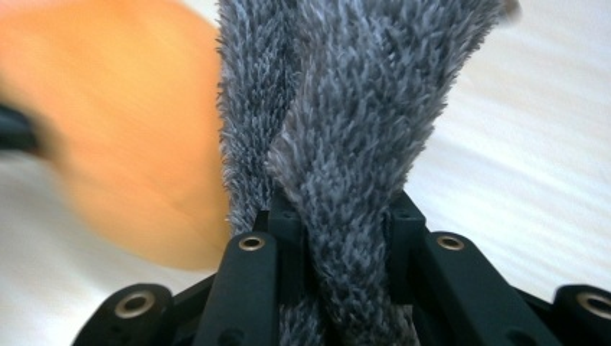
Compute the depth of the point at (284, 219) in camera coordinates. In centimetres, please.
That's 7 cm.
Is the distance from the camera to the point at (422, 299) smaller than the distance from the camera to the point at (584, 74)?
Yes
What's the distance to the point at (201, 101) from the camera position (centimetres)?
10 cm, roughly.
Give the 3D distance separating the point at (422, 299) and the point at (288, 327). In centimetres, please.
It's about 4 cm.
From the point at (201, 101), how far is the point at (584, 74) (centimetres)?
Somewhere around 29 cm.
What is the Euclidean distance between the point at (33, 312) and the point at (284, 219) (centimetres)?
Estimated: 20 cm.
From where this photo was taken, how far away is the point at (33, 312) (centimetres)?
18 cm, roughly.
